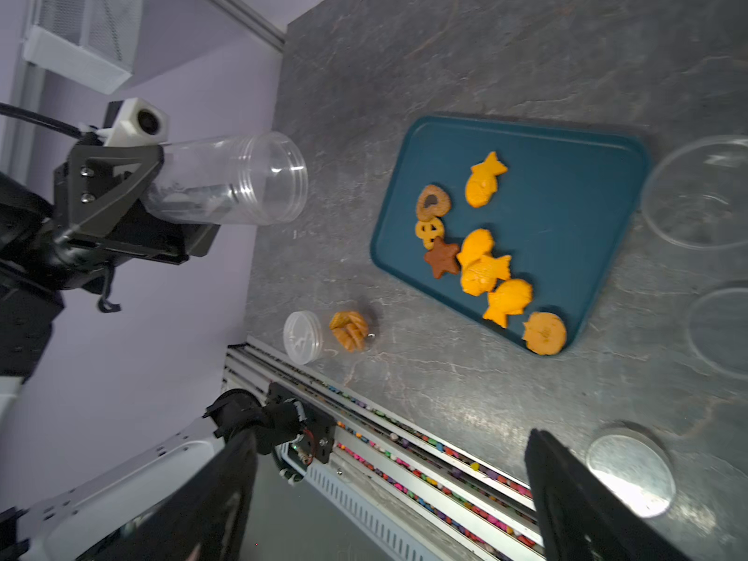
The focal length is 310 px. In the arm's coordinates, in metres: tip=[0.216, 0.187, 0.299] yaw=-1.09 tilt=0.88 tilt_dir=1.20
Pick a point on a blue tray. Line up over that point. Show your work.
Blue tray: pixel (555, 215)
Spot straight below the gripper: (571, 364)
Error right in the image ~ -0.004 m
Error up in the image ~ 0.148 m
Image right, in the arm's axes = (cos(yaw), sin(yaw)) = (cos(-1.09), sin(-1.09)) = (0.462, -0.887)
Image up, in the arm's axes = (-sin(yaw), cos(yaw)) = (0.887, 0.462)
Move = error right * image right + error up * image up = -0.004 * (0.462, -0.887) + 0.148 * (0.887, 0.462) = (0.129, 0.072) m
Target = tip + move = (0.216, 0.187) + (0.129, 0.072) = (0.345, 0.259) m
Length of the move = sqrt(0.129**2 + 0.072**2) = 0.148 m
Lined up already (within 0.02 m)? 0.148 >= 0.02, so no
